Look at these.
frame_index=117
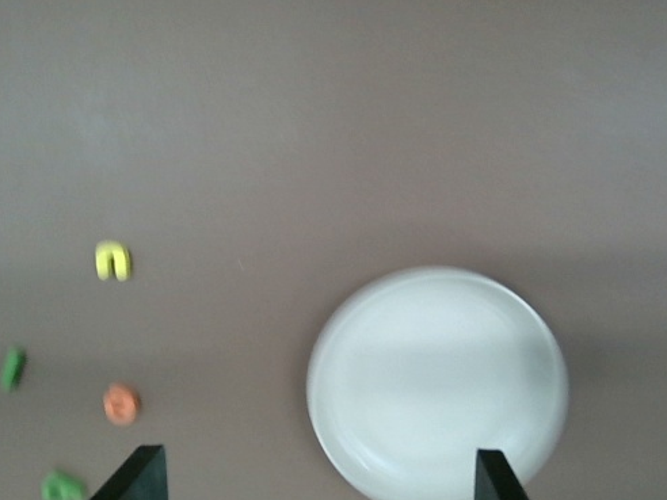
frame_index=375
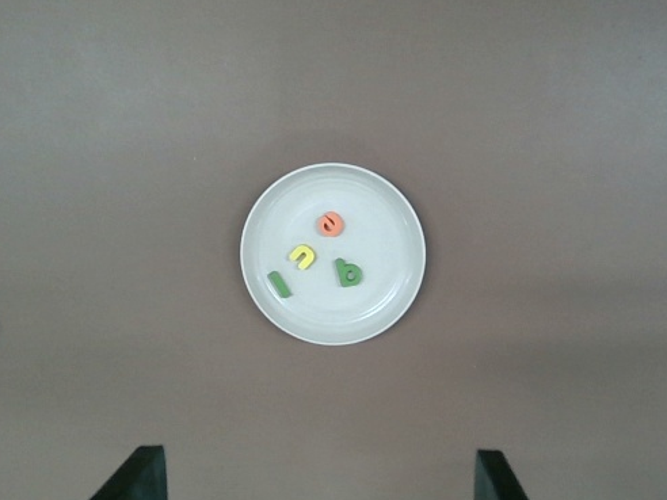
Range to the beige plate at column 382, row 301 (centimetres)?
58.4
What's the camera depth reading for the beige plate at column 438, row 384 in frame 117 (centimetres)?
41.6
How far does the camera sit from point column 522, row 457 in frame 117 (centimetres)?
40.8
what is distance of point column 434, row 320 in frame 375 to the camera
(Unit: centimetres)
59.2
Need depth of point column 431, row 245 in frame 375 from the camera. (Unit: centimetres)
57.9
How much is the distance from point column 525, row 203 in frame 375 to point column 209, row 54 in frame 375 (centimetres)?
37.2
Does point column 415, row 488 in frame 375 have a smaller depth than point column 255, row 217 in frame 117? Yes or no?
No.
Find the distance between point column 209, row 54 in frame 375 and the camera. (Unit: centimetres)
56.1
